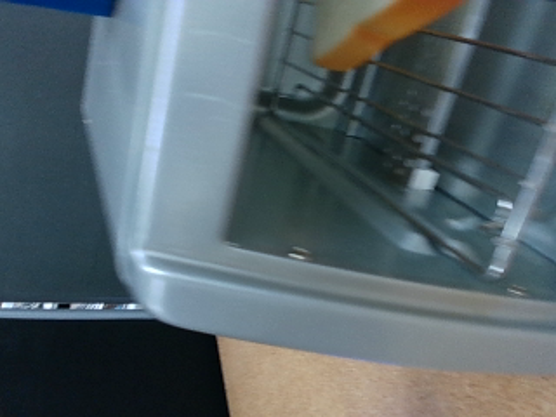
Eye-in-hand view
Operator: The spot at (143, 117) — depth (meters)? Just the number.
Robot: 0.145
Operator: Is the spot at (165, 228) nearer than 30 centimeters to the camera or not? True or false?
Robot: True.
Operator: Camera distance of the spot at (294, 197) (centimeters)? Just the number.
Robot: 21.4
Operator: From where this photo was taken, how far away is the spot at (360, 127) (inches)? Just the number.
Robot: 14.1
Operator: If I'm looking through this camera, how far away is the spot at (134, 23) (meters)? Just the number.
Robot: 0.163
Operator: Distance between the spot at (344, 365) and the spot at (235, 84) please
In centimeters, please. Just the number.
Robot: 39.2
